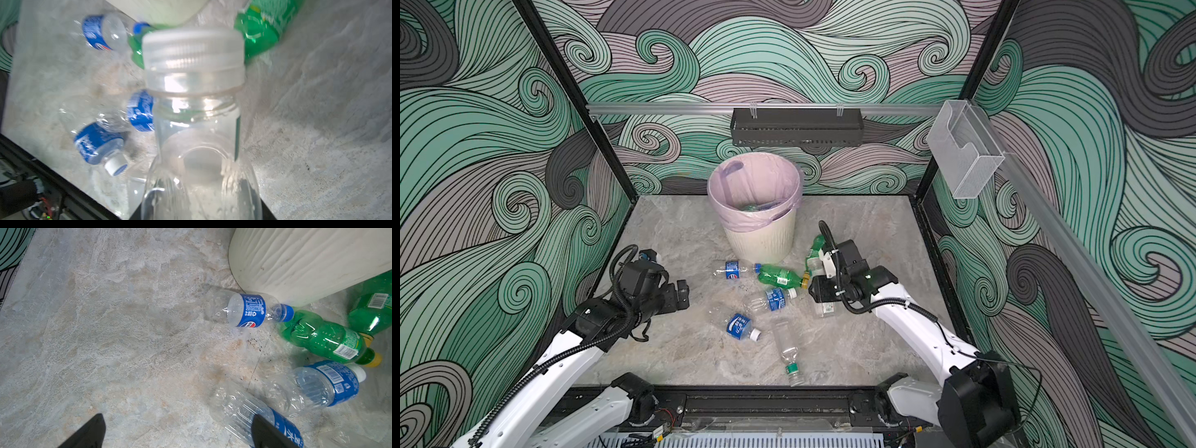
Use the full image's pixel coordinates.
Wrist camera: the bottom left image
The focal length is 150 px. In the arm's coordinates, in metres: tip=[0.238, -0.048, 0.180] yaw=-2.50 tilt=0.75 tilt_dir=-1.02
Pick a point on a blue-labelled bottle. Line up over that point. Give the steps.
Blue-labelled bottle: pixel (238, 412)
Where the gripper would land: (167, 395)
Gap right in the image ~ 0.116 m
Gap up in the image ~ -0.025 m
Image right, in the arm's axes = (cos(yaw), sin(yaw)) = (cos(-2.50), sin(-2.50)) = (-0.801, -0.598)
Image up, in the arm's axes = (-sin(yaw), cos(yaw)) = (0.598, -0.801)
Move = gap right * image right + gap up * image up = 0.116 * (-0.801, -0.598) + (-0.025) * (0.598, -0.801) = (-0.108, -0.049) m
Goal = tip + move = (0.238, -0.048) + (-0.108, -0.049) = (0.130, -0.097) m
Length of the move = sqrt((-0.108)**2 + (-0.049)**2) = 0.119 m
Already lined up (within 0.02 m)? 0.119 >= 0.02, so no
